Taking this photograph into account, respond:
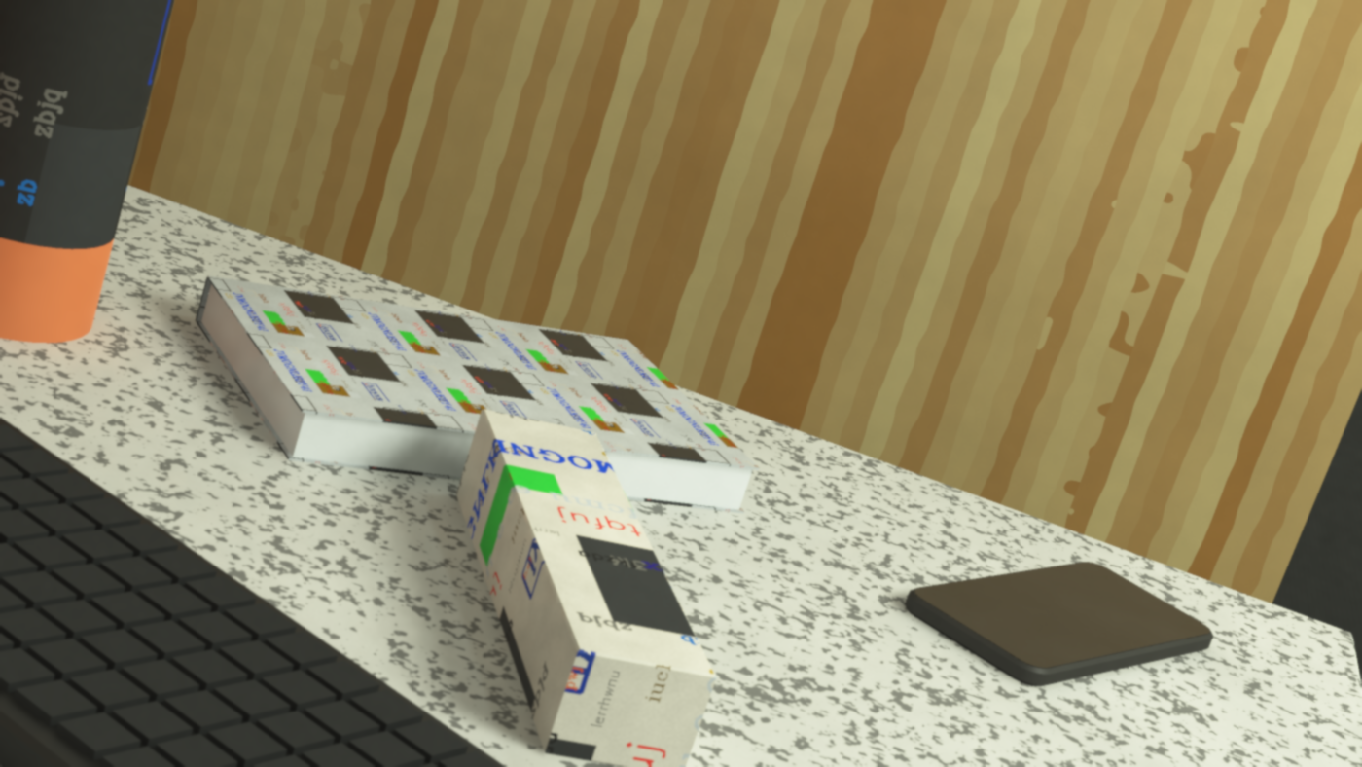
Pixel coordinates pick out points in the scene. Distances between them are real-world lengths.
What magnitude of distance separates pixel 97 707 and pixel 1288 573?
2.971m

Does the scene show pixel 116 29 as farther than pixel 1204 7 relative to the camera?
No

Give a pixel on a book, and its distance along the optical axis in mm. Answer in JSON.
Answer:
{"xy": [442, 383], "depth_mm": 1025}

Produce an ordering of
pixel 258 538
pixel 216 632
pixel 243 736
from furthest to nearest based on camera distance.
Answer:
pixel 258 538, pixel 216 632, pixel 243 736

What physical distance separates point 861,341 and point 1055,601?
1.581 ft

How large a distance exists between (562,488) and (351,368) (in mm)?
141

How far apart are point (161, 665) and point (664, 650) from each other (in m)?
0.162

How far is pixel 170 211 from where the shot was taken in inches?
47.32

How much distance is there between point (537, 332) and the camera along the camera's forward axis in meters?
1.129

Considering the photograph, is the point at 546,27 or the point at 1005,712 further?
the point at 546,27

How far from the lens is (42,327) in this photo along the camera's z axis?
986 millimetres

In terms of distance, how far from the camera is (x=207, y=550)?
85.5 centimetres

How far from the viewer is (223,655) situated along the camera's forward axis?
750 mm

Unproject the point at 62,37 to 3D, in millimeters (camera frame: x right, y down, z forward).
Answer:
(-233, -130, 942)

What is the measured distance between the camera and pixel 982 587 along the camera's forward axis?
3.394 feet

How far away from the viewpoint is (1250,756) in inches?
38.32

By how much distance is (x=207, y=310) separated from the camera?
3.481 feet

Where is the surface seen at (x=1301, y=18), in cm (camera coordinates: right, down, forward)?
(35.1, -20.6, 141.6)
